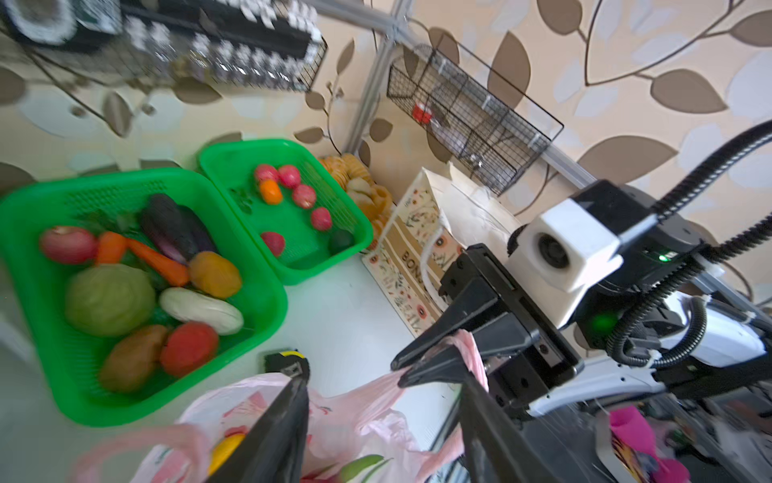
Give the along-axis distance from the fingertip plane to the pink bag at column 218, row 416. (Unit: cm) Leave out the unit.
10.5
Need the left-right offset of the pink bag at column 218, row 416 wrt the fingertips. (Unit: cm) Leave out the unit. Use signs: + is right.
-16.2
